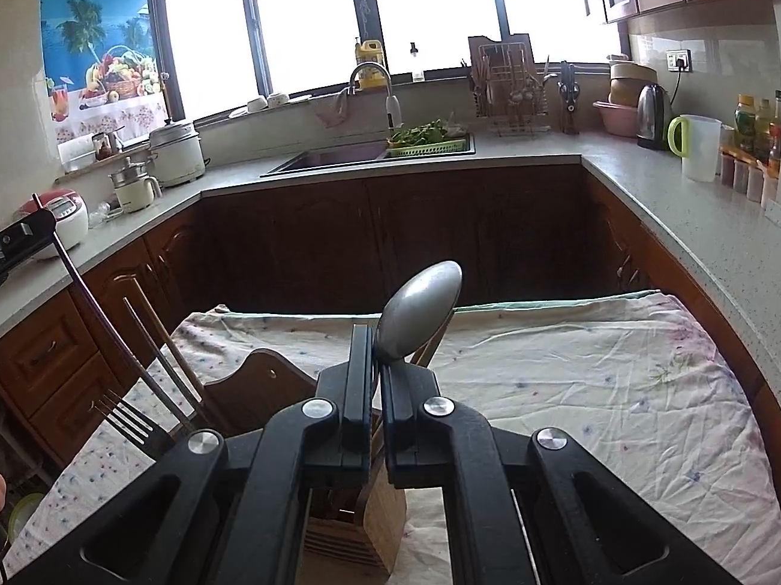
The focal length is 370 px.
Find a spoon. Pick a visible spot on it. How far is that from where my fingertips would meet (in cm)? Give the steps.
Where the fingertips would meet: pixel (373, 341), depth: about 12.9 cm
Spoon: pixel (418, 311), depth: about 10.2 cm
Ahead = object depth - fingertip depth = 10.2 - 12.9 = -2.7 cm
Right of the fingertips: about 1.3 cm
Down from the fingertips: about -1.6 cm
Distance = sqrt(ahead^2 + right^2 + down^2) = sqrt((-2.7)^2 + 1.3^2 + (-1.6)^2) = 3.4 cm
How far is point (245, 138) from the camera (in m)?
1.926
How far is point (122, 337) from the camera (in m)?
1.008
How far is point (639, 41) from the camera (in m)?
1.255
